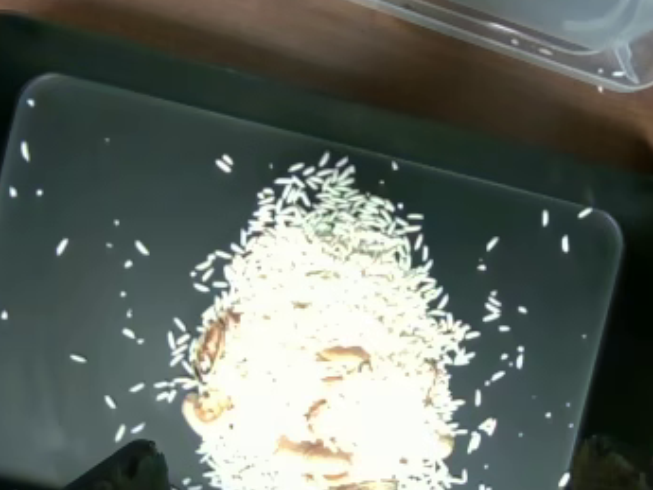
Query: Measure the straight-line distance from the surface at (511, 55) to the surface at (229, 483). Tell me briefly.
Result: The surface at (511, 55) and the surface at (229, 483) are 204 millimeters apart.
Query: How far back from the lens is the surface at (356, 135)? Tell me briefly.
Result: The range from the camera to the surface at (356, 135) is 235 millimeters.
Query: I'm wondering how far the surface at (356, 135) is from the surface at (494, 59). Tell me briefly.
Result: The distance separating the surface at (494, 59) and the surface at (356, 135) is roughly 66 millimeters.
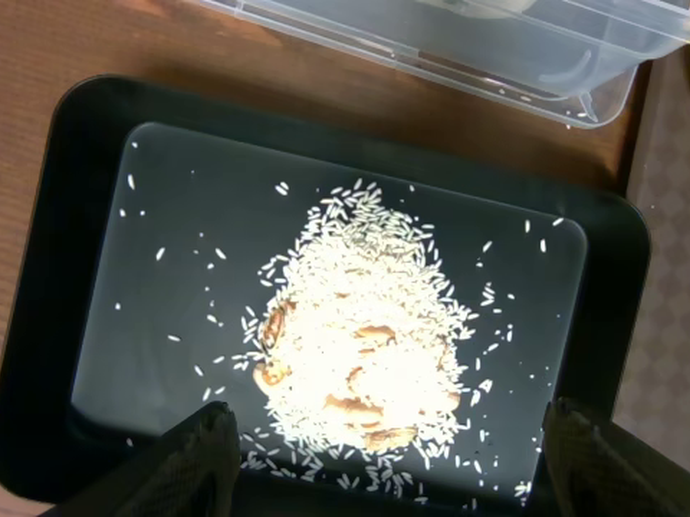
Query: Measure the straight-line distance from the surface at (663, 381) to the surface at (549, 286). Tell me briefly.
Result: The surface at (663, 381) and the surface at (549, 286) are 85 millimeters apart.
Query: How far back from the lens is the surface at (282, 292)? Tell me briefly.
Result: The range from the camera to the surface at (282, 292) is 243 millimeters.
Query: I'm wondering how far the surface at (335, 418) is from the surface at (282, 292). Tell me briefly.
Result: The distance separating the surface at (282, 292) and the surface at (335, 418) is roughly 71 millimeters.
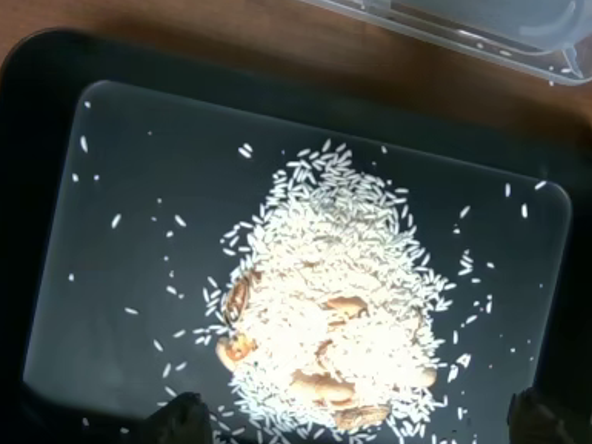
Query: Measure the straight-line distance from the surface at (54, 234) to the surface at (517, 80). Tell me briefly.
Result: The surface at (54, 234) and the surface at (517, 80) are 236 millimeters apart.
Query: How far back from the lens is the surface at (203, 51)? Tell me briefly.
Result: The range from the camera to the surface at (203, 51) is 249 millimeters.
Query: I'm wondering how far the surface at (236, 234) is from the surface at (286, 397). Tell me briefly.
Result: The distance separating the surface at (286, 397) and the surface at (236, 234) is roughly 83 millimeters.
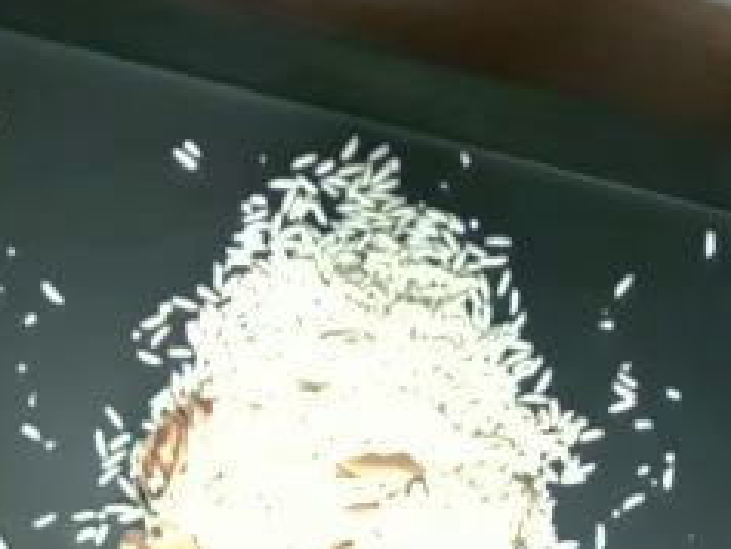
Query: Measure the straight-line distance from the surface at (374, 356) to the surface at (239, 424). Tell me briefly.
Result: The surface at (374, 356) and the surface at (239, 424) are 36 millimeters apart.
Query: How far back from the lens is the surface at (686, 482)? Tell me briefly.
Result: The range from the camera to the surface at (686, 482) is 245 millimeters.
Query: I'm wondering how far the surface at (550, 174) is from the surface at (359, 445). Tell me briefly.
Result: The distance separating the surface at (359, 445) and the surface at (550, 174) is roughly 81 millimeters.
